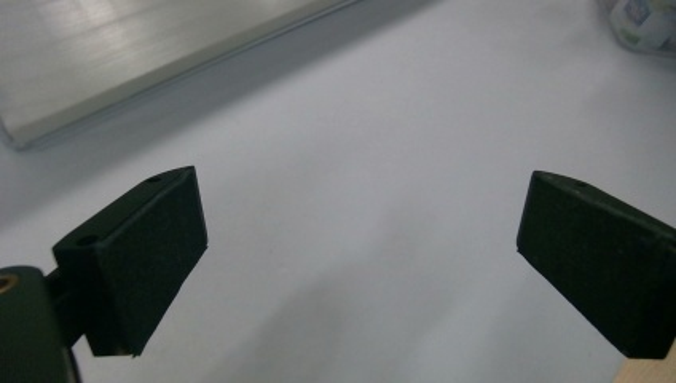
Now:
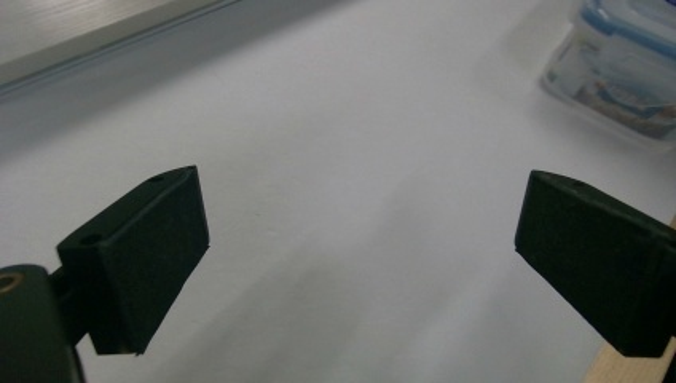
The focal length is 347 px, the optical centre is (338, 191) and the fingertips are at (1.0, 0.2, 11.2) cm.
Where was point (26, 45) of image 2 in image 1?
[66, 98]
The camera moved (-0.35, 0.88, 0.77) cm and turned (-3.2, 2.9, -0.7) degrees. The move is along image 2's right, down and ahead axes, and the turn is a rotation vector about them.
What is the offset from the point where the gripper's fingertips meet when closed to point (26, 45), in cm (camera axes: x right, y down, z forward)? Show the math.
In image 1: (66, 98)
Lens distortion: small
Corrected for the turn = (66, 98) rotated by (3.2, -2.9, 0.7) degrees = (33, 69)
Parallax in y = 69 - 45 = 24 px
Pixels from centre = 69 - 191 = -122 px
Depth = (focal length * move down - pixels from centre * move ahead) / parallax = (347 * 0.88 - (-122) * 0.77) / 24 = (305.36 - (-93.94)) / 24 = 399.3 / 24 = 16.6 cm
Right of the camera = (x - centre x) * depth / focal length = (26 - 338) * 16.6 / 347 = -14.9 cm
Down from the camera = (y - centre y) * depth / focal length = (45 - 191) * 16.6 / 347 = -7.0 cm
From the fingertips = (right, down, depth) - fingertips = (-14.9, -7.0, 16.6) - (1.0, 0.2, 11.2) = (-15.9, -7.2, 5.4) cm
Between the fingers? no
